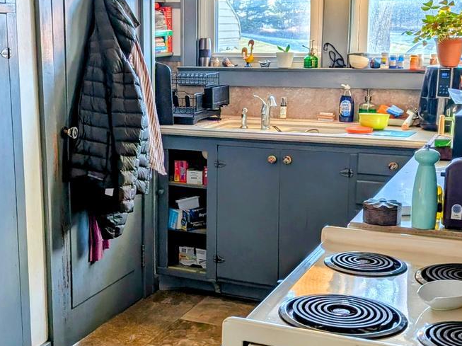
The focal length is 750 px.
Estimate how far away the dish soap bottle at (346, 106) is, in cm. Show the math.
Edge pixels: (347, 85), (345, 123)
Actual size ≈ 20.9 cm
Size in the image = √((347 - 345)² + (123 - 85)²) = 38 px
Depth = focal length × actual size / size in the image = 750 × 20.9 / 38 = 412.5 cm
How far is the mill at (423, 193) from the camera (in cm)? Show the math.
Edge pixels: (428, 146), (423, 230)
Actual size ≈ 21.3 cm
Size in the image = √((428 - 423)² + (230 - 146)²) = 84 px
Depth = focal length × actual size / size in the image = 750 × 21.3 / 84 = 190.2 cm
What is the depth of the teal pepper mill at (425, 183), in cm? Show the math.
Edge pixels: (426, 146), (423, 230)
Actual size ≈ 21.3 cm
Size in the image = √((426 - 423)² + (230 - 146)²) = 84 px
Depth = focal length × actual size / size in the image = 750 × 21.3 / 84 = 190.2 cm
